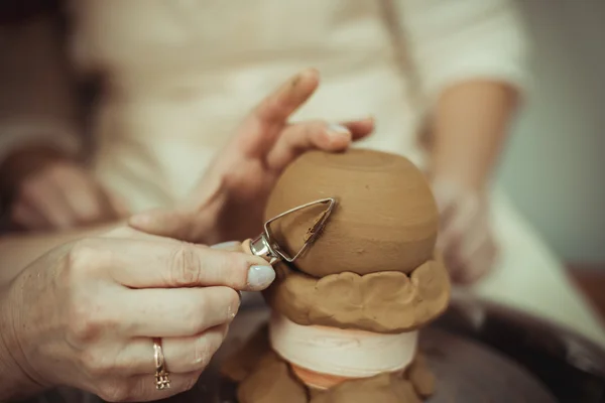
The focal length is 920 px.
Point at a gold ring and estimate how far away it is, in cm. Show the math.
Position in the image: (160, 367)
Edges: (156, 339), (163, 389)
Apparent size = √((163 - 156)² + (389 - 339)²) = 50 px
Actual size ≈ 2.5 cm
Distance = focal length × actual size / apparent size = 920 × 2.5 / 50 = 46.0 cm
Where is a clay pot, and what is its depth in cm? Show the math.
Position in the image: (360, 214)
Edges: (269, 202), (437, 224)
Apparent size = √((437 - 269)² + (224 - 202)²) = 169 px
Actual size ≈ 8.7 cm
Distance = focal length × actual size / apparent size = 920 × 8.7 / 169 = 47.4 cm
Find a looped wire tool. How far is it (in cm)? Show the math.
Position in the image: (274, 248)
Edges: (256, 255), (335, 206)
Apparent size = √((335 - 256)² + (255 - 206)²) = 93 px
Actual size ≈ 4.8 cm
Distance = focal length × actual size / apparent size = 920 × 4.8 / 93 = 47.5 cm
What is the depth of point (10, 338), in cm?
47.0
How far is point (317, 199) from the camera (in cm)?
47.0
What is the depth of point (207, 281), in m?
0.45
